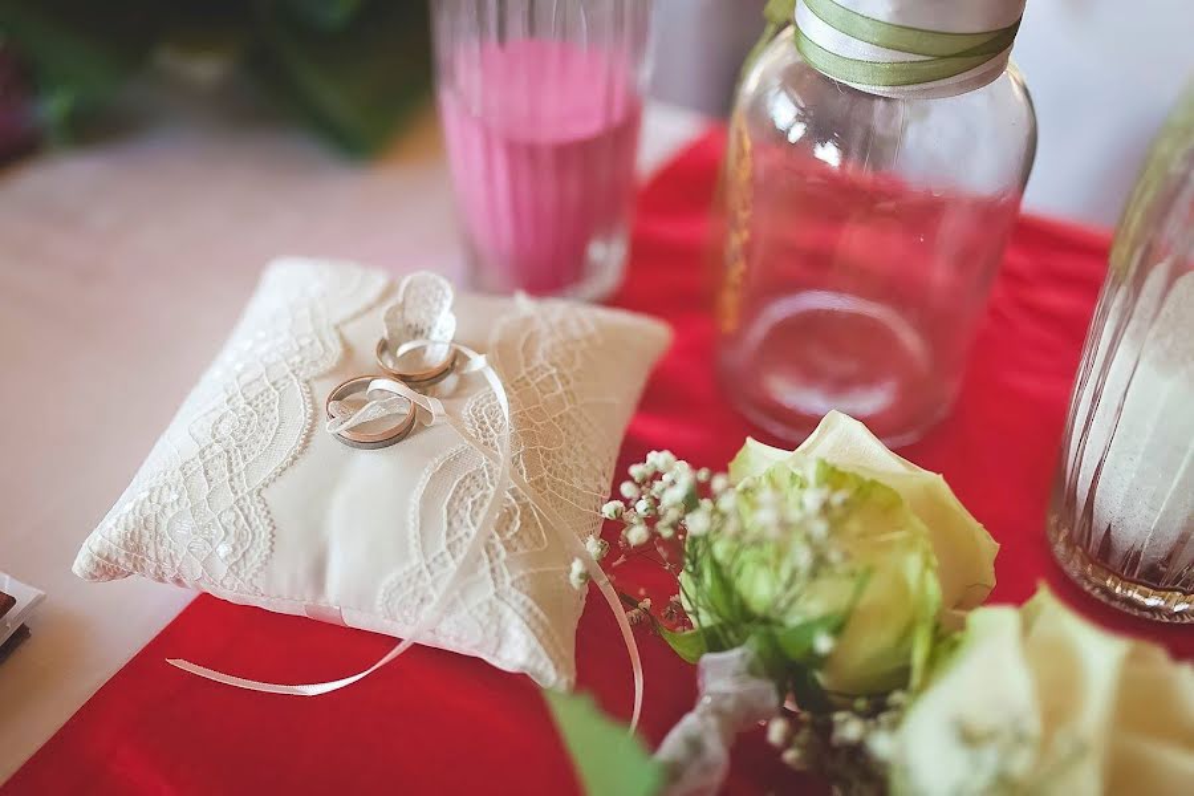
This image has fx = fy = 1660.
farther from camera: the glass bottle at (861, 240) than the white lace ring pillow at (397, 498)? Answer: yes
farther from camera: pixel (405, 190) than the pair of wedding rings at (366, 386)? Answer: yes
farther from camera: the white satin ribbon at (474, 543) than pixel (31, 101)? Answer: no
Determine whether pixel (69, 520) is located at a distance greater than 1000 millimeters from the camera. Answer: no
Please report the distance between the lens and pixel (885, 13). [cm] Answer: 37.2 centimeters
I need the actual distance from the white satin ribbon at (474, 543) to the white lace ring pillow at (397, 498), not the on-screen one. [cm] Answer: 2.1 centimeters
